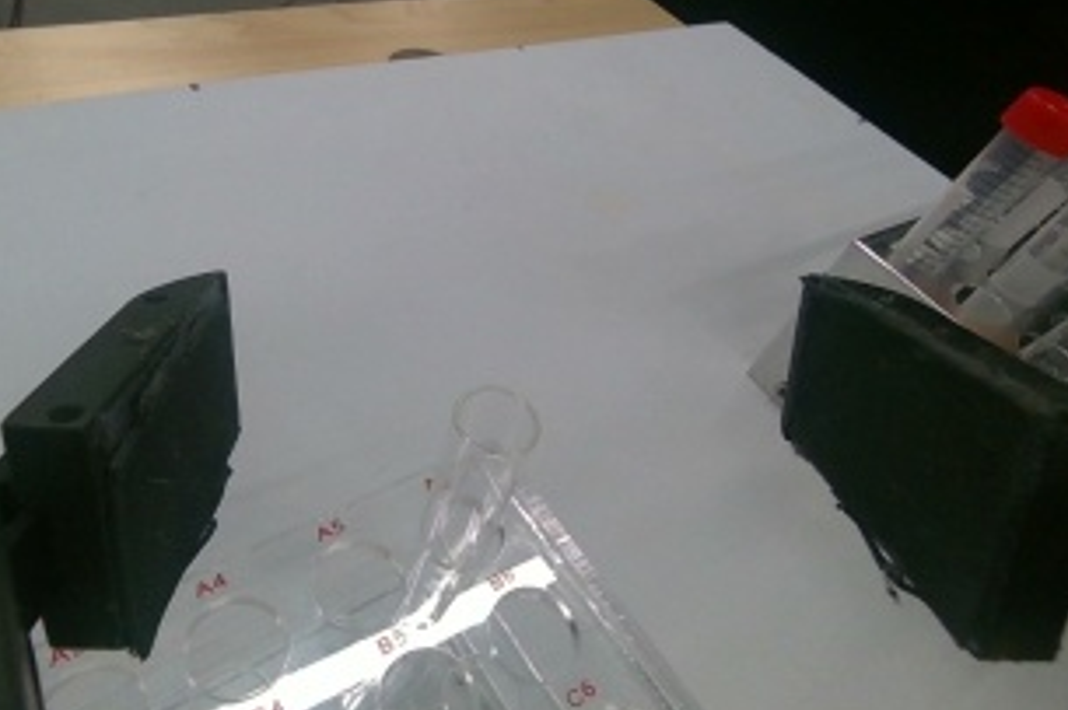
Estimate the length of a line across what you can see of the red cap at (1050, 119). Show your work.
Actual size ≈ 1.5 cm
Edge pixels: (1033, 146), (1064, 99)
Size in the image = sqrt((1064 - 1033)^2 + (146 - 99)^2) = 56 px
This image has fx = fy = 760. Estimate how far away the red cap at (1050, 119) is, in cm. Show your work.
Distance = focal length * actual size / size in the image = 760 * 1.5 / 56 = 20.4 cm
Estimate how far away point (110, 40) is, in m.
0.411
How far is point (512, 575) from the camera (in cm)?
15.0
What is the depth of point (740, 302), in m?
0.336
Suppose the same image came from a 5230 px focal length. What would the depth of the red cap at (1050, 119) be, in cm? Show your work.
Distance = focal length * actual size / size in the image = 5230 * 1.5 / 56 = 140.1 cm
